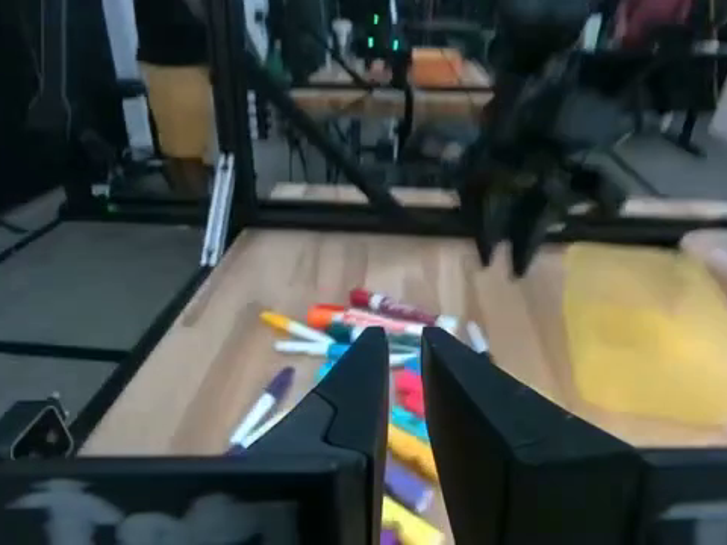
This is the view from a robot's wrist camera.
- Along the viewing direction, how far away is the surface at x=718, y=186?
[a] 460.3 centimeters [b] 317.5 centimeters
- [b]
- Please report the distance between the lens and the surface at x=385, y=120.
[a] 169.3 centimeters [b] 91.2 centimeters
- [a]
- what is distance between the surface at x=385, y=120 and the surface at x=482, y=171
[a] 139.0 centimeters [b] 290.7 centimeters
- [a]
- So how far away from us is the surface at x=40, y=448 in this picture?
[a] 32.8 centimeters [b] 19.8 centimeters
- [a]
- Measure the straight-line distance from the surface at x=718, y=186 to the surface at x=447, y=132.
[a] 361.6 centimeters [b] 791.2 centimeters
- [a]
